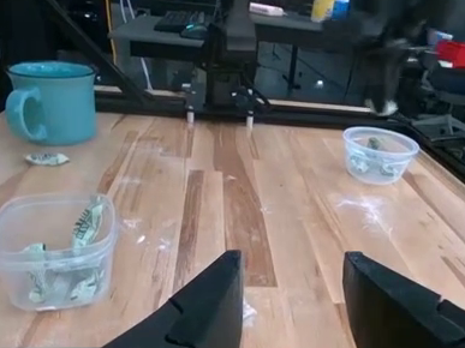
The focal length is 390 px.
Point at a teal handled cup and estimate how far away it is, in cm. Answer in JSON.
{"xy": [51, 101], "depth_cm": 50.9}
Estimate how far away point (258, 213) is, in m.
0.444
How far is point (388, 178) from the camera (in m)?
0.546
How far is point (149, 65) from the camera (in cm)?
124.6
